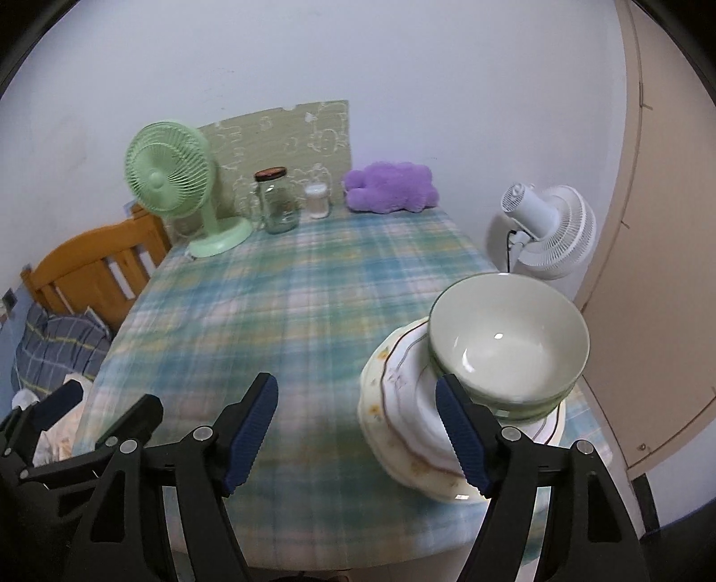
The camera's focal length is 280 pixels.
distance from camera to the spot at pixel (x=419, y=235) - 531 mm
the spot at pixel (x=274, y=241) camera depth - 555 mm
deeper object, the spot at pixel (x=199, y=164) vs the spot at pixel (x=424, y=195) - the spot at pixel (x=424, y=195)
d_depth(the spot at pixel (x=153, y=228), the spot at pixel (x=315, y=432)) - 338 mm
